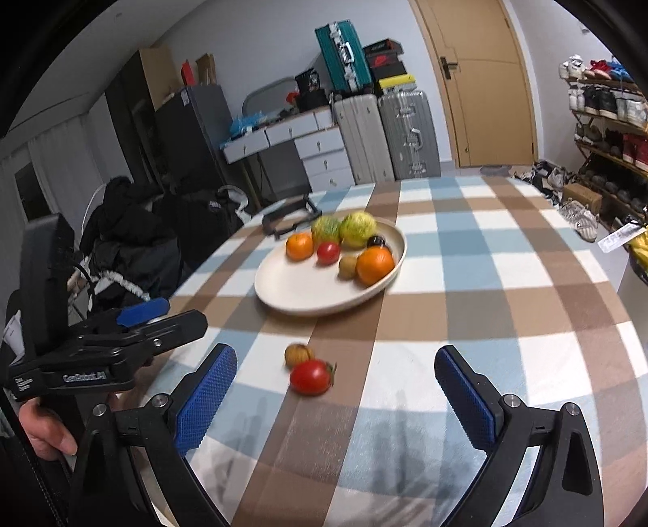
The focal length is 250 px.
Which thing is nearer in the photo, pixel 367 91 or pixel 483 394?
pixel 483 394

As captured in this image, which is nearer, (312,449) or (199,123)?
(312,449)

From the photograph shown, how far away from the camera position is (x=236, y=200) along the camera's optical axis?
1.075 metres

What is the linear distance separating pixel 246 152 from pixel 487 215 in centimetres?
190.4

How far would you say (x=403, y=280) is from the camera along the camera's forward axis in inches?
10.59

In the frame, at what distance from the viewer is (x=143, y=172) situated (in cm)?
197.9

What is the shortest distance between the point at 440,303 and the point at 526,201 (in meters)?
0.310

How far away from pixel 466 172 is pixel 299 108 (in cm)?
147.3

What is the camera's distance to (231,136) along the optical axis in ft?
5.970

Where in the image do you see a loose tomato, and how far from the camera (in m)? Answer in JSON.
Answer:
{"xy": [310, 377], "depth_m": 0.176}

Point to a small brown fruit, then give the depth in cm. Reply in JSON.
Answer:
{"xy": [298, 355], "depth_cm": 19.8}

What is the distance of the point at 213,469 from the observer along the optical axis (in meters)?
0.142

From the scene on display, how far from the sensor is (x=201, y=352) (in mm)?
265

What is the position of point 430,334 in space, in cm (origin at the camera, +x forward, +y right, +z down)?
(20.2, 8.2, 4.6)

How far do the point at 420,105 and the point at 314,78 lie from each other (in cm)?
76.7

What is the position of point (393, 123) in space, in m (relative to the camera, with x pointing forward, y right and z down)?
(1.406, 0.384, -1.058)

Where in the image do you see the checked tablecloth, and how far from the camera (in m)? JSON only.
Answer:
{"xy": [465, 259], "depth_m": 0.266}

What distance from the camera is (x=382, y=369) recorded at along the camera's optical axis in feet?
0.622

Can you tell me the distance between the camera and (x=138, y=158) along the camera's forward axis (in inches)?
73.59

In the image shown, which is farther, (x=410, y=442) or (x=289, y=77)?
(x=289, y=77)
